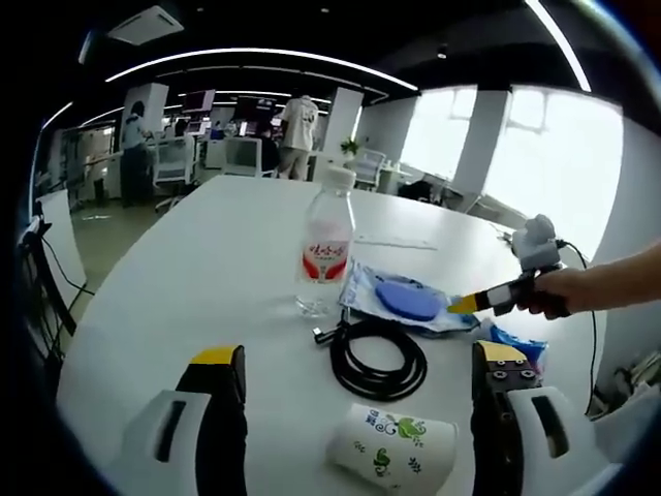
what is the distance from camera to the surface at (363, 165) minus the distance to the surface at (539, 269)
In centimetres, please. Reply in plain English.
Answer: From the camera, the surface at (363, 165) is more distant than the surface at (539, 269) by 291.5 centimetres.
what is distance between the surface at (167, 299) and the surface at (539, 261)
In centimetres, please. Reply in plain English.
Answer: The estimated distance from the surface at (539, 261) to the surface at (167, 299) is 49.9 centimetres.
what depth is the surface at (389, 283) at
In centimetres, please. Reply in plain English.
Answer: In this image, the depth of the surface at (389, 283) is roughly 35.5 centimetres.
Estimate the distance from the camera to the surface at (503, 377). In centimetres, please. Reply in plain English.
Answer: The surface at (503, 377) has a depth from the camera of 6.5 centimetres.
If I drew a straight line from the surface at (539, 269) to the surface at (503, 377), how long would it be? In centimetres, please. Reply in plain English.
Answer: The segment joining the surface at (539, 269) and the surface at (503, 377) has a length of 25.3 centimetres.
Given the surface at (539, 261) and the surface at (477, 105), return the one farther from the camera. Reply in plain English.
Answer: Of the surface at (539, 261) and the surface at (477, 105), the one sitting further away is the surface at (477, 105).
